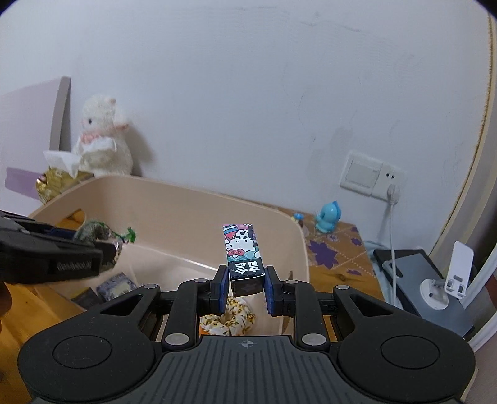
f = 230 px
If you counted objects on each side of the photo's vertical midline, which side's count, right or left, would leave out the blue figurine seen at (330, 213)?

Left

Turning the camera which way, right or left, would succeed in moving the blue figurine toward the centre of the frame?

Right

